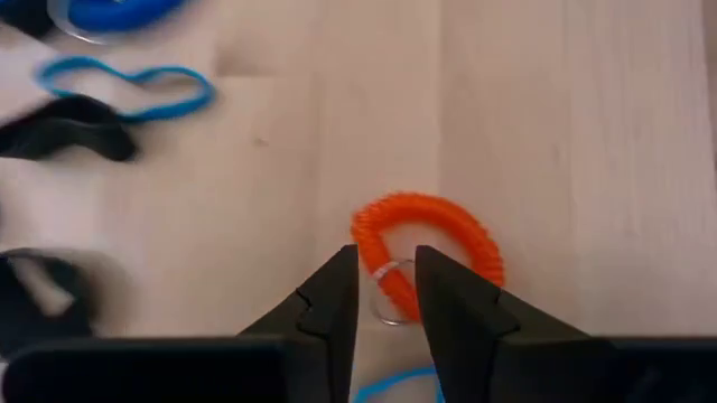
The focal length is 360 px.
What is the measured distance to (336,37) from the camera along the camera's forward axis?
0.14 meters

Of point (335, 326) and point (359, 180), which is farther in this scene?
point (359, 180)

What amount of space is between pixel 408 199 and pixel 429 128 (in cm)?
2.9

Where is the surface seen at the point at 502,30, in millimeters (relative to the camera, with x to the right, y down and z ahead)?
(55, -65, 138)

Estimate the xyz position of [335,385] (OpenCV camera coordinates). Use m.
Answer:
(-0.004, 0.032, 0.063)

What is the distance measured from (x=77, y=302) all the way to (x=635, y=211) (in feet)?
0.68

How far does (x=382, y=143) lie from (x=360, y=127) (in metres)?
0.01

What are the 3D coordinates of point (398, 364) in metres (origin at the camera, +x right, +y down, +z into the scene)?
(0.014, 0.058, 0.127)

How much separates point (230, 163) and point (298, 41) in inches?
2.22

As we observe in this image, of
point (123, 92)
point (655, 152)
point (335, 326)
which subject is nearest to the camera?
point (335, 326)

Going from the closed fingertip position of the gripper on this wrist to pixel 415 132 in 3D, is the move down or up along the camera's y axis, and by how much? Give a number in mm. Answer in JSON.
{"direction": "up", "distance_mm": 44}

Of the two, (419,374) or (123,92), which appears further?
(123,92)

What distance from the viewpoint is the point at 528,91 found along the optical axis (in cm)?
13.4

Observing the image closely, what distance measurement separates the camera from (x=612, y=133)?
128 millimetres

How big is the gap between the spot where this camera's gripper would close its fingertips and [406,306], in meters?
0.03

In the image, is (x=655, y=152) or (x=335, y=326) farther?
(x=655, y=152)

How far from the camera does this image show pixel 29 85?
16.0cm

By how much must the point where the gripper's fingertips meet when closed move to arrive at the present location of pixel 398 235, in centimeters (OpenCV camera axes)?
(0.4, -0.6, 2.3)

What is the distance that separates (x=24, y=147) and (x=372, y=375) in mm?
160

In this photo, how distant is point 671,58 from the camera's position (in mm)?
129

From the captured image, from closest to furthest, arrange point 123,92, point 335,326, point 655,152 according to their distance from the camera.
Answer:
point 335,326 → point 655,152 → point 123,92

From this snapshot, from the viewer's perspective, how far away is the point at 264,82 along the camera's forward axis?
0.15 meters

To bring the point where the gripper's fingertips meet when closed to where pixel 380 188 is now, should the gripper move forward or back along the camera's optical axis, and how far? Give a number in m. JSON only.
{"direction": "forward", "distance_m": 0.027}

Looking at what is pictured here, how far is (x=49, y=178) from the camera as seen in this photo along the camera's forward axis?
0.502 feet

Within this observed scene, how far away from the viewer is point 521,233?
5.03 inches

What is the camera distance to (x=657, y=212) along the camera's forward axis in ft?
0.41
